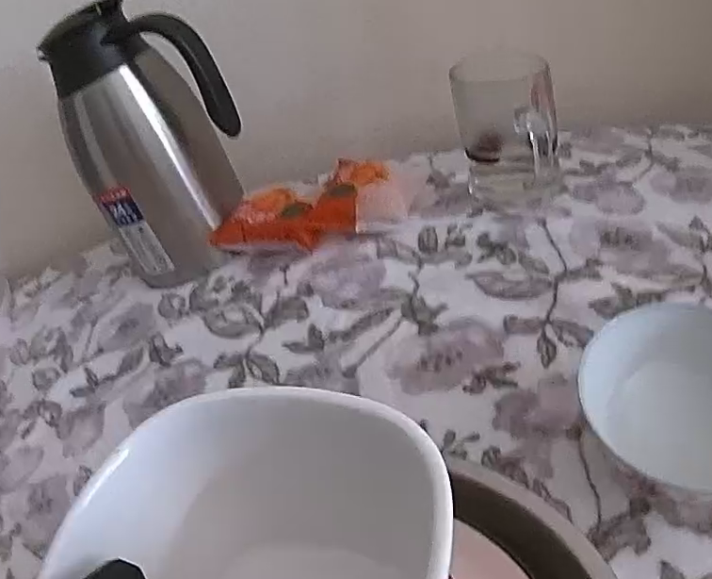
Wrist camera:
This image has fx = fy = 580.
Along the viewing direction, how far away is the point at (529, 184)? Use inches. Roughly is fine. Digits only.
18
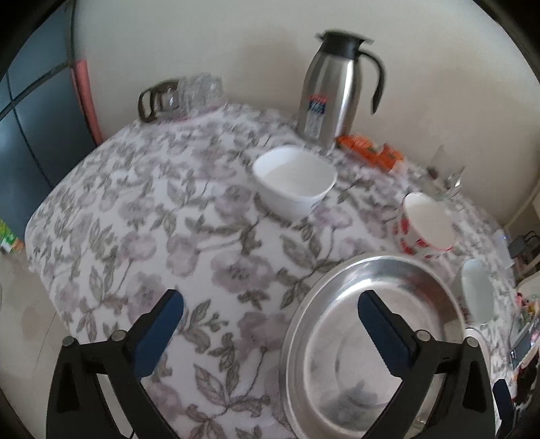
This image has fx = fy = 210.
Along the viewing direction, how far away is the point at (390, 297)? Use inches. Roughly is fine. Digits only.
8
